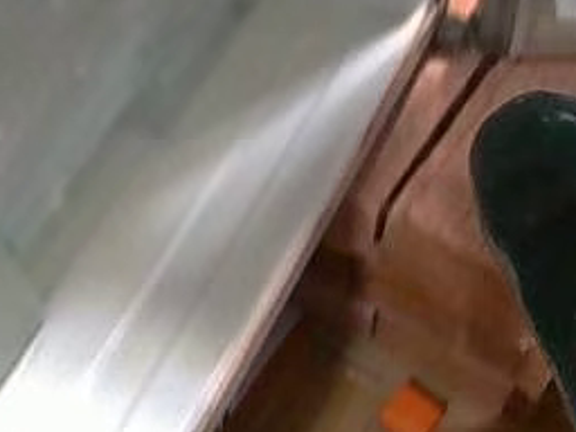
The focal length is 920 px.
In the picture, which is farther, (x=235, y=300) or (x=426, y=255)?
(x=426, y=255)

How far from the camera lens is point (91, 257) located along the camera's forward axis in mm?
418

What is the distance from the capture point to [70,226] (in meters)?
0.406

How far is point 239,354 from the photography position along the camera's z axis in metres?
0.405

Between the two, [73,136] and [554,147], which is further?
[73,136]

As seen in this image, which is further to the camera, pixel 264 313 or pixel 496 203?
pixel 264 313

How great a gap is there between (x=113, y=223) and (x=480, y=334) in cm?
22.8

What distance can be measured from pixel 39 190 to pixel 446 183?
235mm

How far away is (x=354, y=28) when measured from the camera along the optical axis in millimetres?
495

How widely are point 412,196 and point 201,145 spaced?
12.5 cm

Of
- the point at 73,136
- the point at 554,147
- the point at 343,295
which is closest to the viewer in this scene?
the point at 554,147

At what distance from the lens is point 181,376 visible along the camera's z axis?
39.5cm

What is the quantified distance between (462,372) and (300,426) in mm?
122

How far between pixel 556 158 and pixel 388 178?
0.424 m

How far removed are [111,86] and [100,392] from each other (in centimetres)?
13.0

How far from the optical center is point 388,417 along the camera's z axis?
645 millimetres

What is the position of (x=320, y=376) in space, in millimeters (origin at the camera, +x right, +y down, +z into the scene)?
(20, 112, 675)

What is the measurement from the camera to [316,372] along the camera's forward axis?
0.677 metres

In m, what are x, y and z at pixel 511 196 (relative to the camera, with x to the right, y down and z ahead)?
(0.023, -0.002, 0.100)

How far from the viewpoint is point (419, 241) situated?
50.7cm

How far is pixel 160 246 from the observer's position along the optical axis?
42.5cm

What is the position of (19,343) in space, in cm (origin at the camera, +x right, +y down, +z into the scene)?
(-11.3, 5.4, 38.3)

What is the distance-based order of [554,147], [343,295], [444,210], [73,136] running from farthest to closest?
[343,295] → [444,210] → [73,136] → [554,147]
